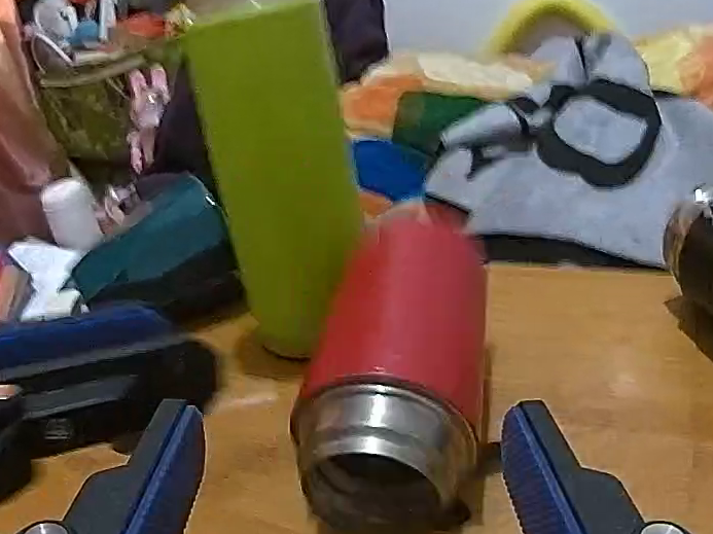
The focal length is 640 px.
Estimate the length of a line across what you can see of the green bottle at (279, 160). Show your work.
Actual size ≈ 6.1 cm
Endpoints: (215, 176), (348, 144)
Size in pixels = √((348 - 215)² + (176 - 144)²) = 137 px
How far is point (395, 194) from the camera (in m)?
0.74
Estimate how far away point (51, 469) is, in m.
0.25
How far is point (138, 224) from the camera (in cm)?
33.2
